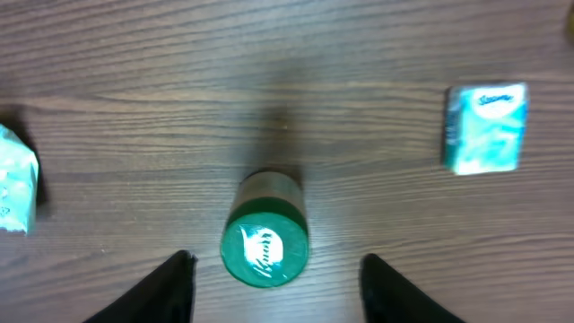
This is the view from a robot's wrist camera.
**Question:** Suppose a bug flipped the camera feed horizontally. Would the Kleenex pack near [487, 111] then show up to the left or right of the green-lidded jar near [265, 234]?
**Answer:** Left.

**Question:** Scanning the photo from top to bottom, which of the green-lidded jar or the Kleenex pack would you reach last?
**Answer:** The green-lidded jar.

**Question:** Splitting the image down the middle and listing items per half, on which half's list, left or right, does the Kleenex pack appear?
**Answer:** Right.

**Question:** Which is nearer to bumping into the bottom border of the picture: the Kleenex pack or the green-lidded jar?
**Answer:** The green-lidded jar.

